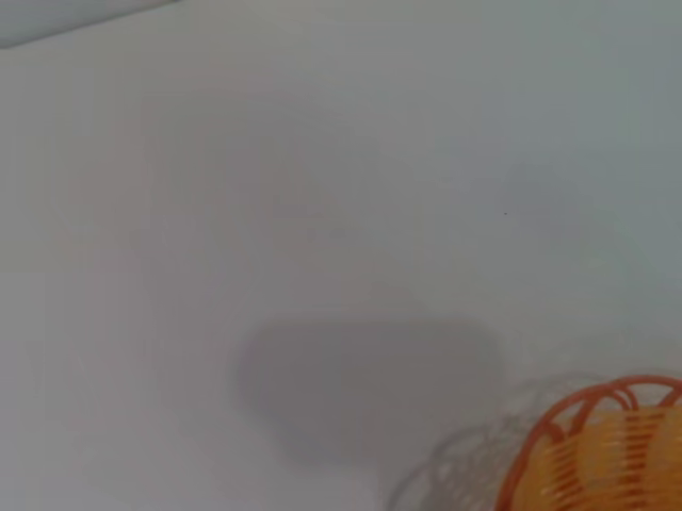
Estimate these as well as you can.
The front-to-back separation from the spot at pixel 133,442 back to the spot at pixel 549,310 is 58 millimeters.
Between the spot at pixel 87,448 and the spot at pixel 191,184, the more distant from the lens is the spot at pixel 191,184.
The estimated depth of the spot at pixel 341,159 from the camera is 325 millimeters.
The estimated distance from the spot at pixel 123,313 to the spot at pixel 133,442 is 53 millimeters.
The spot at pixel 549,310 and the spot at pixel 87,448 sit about 195 millimeters from each other.
